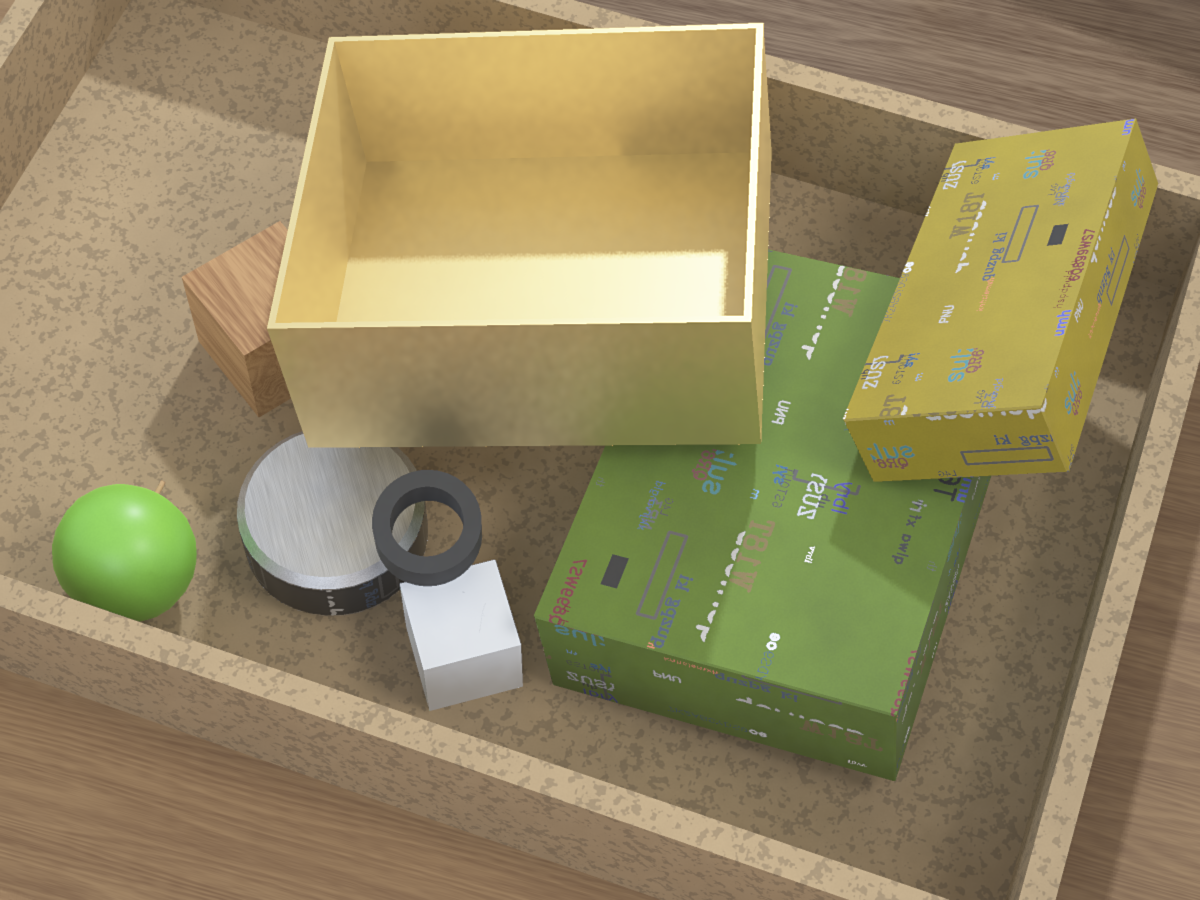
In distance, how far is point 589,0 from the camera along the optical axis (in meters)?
2.32

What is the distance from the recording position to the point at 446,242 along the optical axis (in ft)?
3.43

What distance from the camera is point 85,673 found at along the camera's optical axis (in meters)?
0.96

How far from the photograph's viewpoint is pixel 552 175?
1.06 m

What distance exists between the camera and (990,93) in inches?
89.19

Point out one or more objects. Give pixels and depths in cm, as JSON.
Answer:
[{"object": "bin", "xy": [531, 231], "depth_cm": 104.3}, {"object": "box", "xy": [1005, 306], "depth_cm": 94.4}]

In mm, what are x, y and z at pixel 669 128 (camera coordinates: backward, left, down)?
(-1050, -33, -153)

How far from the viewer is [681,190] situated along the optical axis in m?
1.05

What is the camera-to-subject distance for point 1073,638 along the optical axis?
1.01m

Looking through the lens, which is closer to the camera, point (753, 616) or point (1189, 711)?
point (753, 616)

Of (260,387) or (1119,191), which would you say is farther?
(260,387)

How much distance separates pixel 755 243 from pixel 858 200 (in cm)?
22.3

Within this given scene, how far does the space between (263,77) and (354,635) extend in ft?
1.09

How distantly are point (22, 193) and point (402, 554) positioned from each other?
0.33m

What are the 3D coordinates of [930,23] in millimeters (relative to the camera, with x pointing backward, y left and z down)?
(-2312, -345, -445)

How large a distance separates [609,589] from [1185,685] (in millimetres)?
271

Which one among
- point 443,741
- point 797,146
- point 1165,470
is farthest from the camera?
point 797,146

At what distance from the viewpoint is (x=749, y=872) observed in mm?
883
